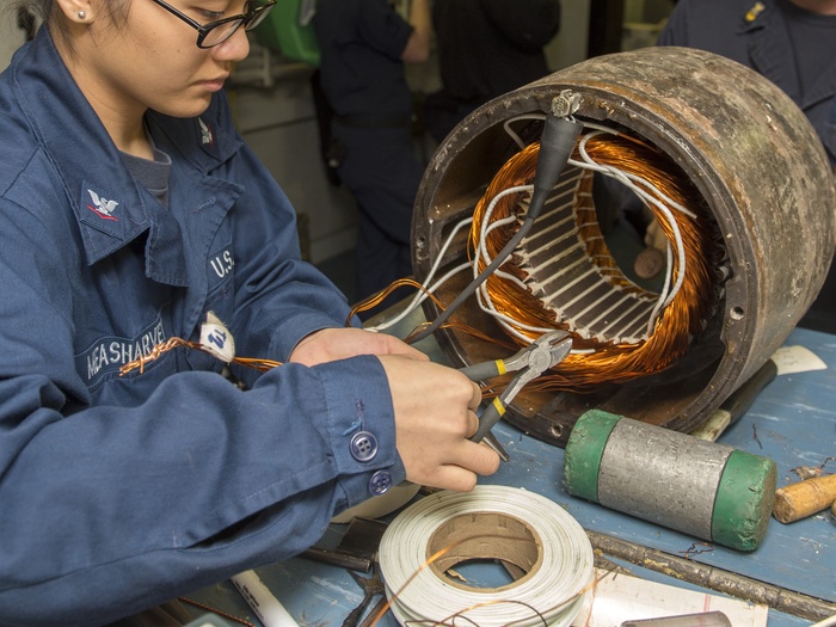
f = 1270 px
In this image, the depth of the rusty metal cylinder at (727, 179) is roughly 106.8 cm.
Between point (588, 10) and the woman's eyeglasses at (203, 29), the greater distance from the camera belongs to point (588, 10).
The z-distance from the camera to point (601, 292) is 143.8 cm.
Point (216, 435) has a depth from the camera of 89.5 cm.
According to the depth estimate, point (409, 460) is 95.4 cm from the camera.
